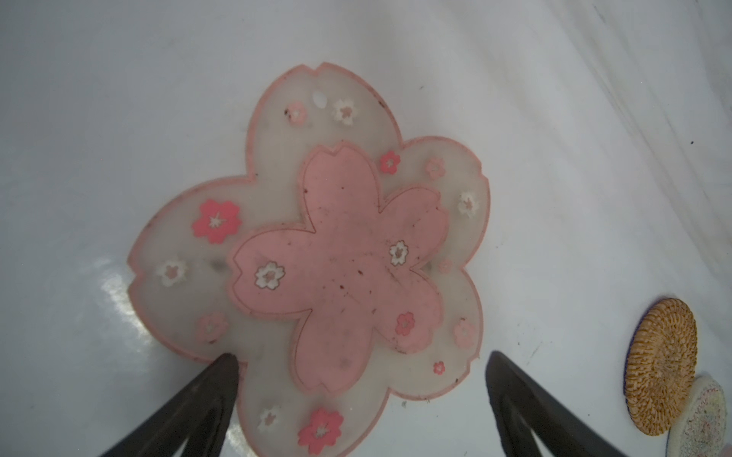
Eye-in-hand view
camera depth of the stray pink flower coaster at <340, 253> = 4.4 inches
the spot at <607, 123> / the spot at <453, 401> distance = 7.8 inches
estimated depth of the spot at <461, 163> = 5.3 inches
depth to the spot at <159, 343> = 3.5 inches
